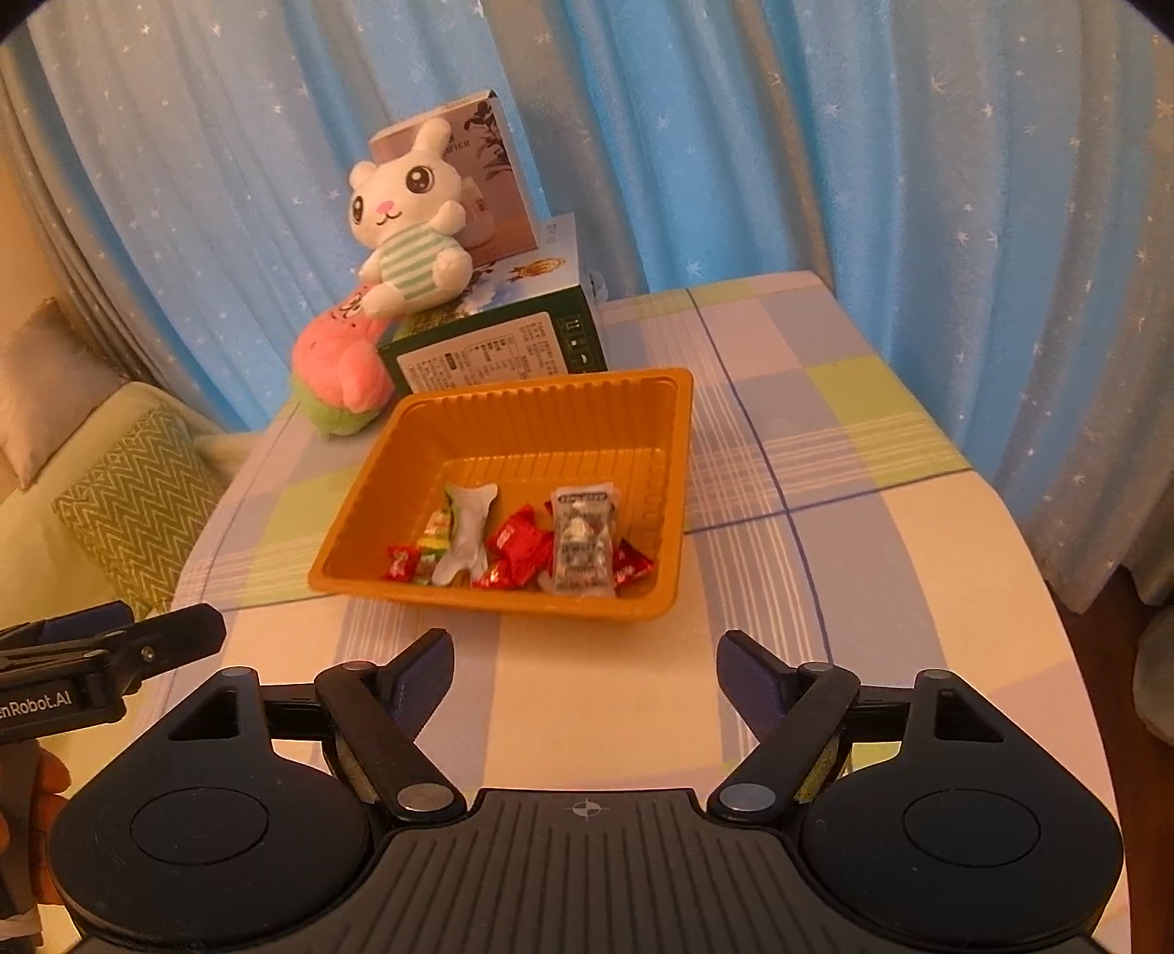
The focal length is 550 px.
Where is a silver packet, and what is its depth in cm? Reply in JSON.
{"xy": [584, 547], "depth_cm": 36.1}
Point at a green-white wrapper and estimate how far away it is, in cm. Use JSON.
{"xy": [467, 540], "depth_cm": 41.8}
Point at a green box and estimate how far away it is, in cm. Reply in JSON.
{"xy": [507, 346], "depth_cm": 48.4}
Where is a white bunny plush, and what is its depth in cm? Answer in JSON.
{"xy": [412, 228], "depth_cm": 43.9}
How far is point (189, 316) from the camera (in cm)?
103.4
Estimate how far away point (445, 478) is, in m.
0.506
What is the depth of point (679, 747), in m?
0.297
